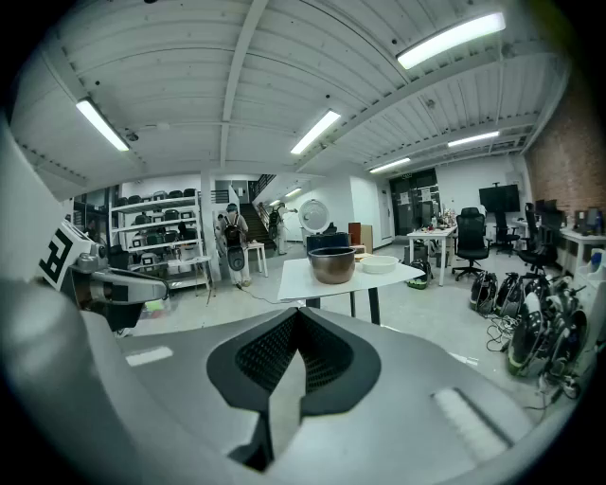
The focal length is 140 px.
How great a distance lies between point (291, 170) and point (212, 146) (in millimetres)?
2196

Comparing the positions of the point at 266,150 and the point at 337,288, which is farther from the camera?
the point at 266,150

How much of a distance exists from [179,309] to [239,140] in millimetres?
3194

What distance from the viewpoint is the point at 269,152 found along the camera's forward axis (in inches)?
121.56

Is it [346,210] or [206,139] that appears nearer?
[206,139]

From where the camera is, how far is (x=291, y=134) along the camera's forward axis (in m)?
2.385

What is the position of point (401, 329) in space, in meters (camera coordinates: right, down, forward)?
(0.943, 0.850, 1.041)

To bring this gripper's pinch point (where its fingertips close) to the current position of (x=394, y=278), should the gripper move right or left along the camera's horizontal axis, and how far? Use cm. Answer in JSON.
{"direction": "right", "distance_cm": 44.8}

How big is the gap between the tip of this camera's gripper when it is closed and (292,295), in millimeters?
480

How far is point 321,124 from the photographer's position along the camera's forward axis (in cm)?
170.1

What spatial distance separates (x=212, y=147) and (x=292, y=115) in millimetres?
1765

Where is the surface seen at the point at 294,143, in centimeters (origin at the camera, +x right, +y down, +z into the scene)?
(-11.2, -208.1, 280.7)

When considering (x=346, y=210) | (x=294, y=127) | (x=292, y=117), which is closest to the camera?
(x=292, y=117)

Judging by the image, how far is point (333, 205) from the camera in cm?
458.1

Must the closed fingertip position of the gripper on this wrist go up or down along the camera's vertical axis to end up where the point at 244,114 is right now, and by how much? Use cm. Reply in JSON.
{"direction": "up", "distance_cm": 198.7}

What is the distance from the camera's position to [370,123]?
2.109 m

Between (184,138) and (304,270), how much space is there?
10.237ft

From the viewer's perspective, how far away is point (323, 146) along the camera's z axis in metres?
2.451

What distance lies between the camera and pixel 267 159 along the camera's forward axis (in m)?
3.413

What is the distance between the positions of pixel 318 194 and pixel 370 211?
6.399 ft

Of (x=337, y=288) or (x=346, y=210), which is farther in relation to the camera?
(x=346, y=210)

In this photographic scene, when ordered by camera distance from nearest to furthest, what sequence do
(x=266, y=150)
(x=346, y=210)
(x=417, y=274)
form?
(x=417, y=274) < (x=266, y=150) < (x=346, y=210)

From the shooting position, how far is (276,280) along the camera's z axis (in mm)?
2783

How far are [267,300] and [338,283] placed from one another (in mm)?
1671

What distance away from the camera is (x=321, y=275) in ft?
2.092

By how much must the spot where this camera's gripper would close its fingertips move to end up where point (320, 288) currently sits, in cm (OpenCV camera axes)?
(9.5, 16.4, 49.1)

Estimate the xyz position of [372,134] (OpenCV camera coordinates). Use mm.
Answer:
(1537, -2211, 2448)
